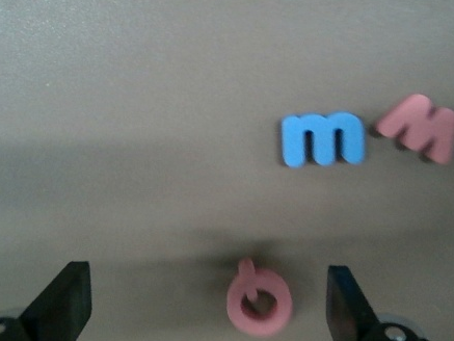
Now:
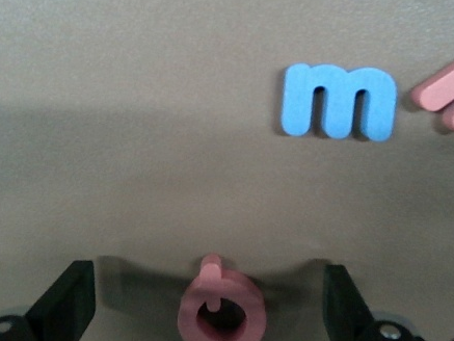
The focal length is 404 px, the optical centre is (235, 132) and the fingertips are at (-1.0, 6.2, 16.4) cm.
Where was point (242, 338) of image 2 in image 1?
[276, 316]
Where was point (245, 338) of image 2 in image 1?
[278, 316]
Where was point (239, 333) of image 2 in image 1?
[273, 313]
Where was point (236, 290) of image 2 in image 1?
[267, 282]
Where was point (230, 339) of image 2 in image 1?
[267, 318]
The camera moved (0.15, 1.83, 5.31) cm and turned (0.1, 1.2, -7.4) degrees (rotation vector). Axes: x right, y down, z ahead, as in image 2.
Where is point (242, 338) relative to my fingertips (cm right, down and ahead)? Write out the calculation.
In image 1: (276, 316)
Lens distortion: small
With the camera's turn undone = (276, 316) rotated by (-0.1, -1.2, 7.4) degrees = (243, 320)
Shift in y = 320 - 338 = -18 px
Pixels from centre = 320 - 132 = 188 px
Depth = (focal length × move down - pixels from centre × move ahead) / shift = (404 × 1.83 - 188 × 5.31) / (-18) = (739.32 - 998.28) / (-18) = -258.96 / (-18) = 14.4 cm
Right of the camera = (x - centre x) × depth / focal length = (242 - 235) × 14.4 / 404 = 0.2 cm
Down from the camera = (y - centre y) × depth / focal length = (338 - 132) × 14.4 / 404 = 7.3 cm
From the fingertips = (right, down, depth) - fingertips = (0.2, 7.3, 14.4) - (-1.0, 6.2, 16.4) = (1.2, 1.1, -2.0) cm
Between the fingers? maybe
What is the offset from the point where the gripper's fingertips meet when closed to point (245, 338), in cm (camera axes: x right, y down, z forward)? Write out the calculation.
In image 1: (278, 316)
Lens distortion: small
With the camera's turn undone = (278, 316) rotated by (-0.1, -1.2, 7.4) degrees = (245, 320)
Shift in y = 320 - 338 = -18 px
Pixels from centre = 320 - 132 = 188 px
Depth = (focal length × move down - pixels from centre × move ahead) / shift = (404 × 1.83 - 188 × 5.31) / (-18) = (739.32 - 998.28) / (-18) = -258.96 / (-18) = 14.4 cm
Right of the camera = (x - centre x) × depth / focal length = (245 - 235) × 14.4 / 404 = 0.4 cm
Down from the camera = (y - centre y) × depth / focal length = (338 - 132) × 14.4 / 404 = 7.3 cm
From the fingertips = (right, down, depth) - fingertips = (0.4, 7.3, 14.4) - (-1.0, 6.2, 16.4) = (1.4, 1.1, -2.0) cm
Between the fingers? maybe
